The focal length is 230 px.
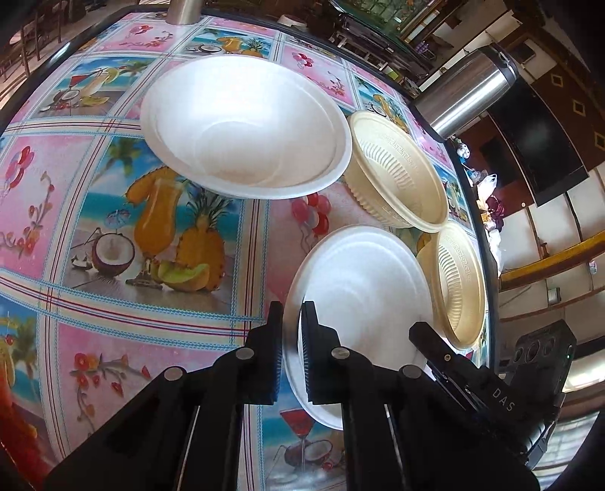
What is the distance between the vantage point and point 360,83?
0.343 meters

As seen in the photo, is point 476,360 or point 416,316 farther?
point 476,360

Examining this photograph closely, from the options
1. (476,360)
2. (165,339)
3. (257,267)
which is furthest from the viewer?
(476,360)

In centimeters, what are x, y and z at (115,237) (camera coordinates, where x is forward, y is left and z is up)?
(12.2, 11.6, 0.7)

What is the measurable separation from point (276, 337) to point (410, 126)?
18.42 inches

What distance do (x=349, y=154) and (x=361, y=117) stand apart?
8.5 centimetres

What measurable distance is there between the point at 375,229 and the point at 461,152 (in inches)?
96.21

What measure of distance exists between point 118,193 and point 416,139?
0.461 m

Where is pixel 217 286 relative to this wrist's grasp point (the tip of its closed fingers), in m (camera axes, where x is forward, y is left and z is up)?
(0.013, 0.046, 0.010)

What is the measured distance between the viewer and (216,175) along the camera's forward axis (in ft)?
0.536

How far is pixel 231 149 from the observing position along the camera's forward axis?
17.7 cm

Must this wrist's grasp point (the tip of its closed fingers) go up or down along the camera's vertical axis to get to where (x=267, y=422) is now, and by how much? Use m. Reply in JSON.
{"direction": "down", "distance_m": 0.084}

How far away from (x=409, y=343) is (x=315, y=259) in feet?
0.365

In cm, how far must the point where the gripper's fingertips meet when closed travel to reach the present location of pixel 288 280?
3.6

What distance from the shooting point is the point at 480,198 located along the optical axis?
4.676ft

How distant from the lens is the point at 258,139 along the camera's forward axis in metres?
0.190

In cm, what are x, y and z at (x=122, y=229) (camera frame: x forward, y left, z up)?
(12.6, 11.2, 1.2)

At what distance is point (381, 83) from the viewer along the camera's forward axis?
0.396 meters

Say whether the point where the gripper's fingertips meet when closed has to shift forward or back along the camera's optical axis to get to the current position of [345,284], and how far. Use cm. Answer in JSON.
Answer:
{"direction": "forward", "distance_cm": 3.8}

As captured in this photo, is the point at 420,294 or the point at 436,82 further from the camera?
the point at 436,82

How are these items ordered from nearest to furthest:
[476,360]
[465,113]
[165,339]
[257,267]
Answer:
1. [165,339]
2. [257,267]
3. [476,360]
4. [465,113]

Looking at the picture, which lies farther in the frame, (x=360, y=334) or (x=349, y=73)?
(x=349, y=73)

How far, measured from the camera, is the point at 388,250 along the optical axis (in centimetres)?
15.8

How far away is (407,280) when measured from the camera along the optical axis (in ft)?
0.542

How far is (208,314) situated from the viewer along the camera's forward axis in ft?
0.444

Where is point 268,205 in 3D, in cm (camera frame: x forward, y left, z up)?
(17.5, 1.7, 3.2)

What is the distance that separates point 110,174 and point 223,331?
14.2 centimetres
